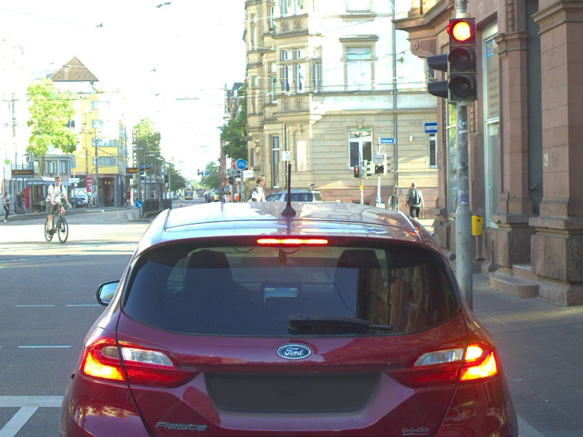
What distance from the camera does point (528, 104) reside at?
1735cm

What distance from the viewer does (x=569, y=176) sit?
48.7 ft

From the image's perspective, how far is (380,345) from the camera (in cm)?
427

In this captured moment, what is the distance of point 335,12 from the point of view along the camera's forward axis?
6261cm

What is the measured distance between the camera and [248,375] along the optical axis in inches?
163

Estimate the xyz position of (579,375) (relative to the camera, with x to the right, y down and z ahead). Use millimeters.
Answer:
(2211, 1199, 9600)

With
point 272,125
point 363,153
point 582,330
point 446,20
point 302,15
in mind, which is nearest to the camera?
point 582,330

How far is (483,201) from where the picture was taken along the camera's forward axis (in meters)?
19.8

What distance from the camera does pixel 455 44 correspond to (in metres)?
23.5

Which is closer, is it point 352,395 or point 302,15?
point 352,395

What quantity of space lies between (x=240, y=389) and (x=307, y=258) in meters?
0.56

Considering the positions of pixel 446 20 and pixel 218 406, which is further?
pixel 446 20

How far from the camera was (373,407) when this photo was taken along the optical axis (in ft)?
13.6

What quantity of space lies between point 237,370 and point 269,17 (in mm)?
74467

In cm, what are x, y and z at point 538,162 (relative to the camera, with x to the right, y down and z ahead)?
(343, -78, 1733)

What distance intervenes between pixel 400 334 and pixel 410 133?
58.7 metres

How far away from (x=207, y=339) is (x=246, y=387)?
0.68 feet

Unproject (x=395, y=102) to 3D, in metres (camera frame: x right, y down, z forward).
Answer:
(5.18, -5.79, 62.51)

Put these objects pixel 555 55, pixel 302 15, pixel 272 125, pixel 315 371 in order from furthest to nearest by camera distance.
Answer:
1. pixel 272 125
2. pixel 302 15
3. pixel 555 55
4. pixel 315 371

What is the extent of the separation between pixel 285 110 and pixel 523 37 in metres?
52.4

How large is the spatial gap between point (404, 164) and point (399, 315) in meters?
58.5

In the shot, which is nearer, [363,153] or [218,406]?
[218,406]

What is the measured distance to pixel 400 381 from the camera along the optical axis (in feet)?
13.8
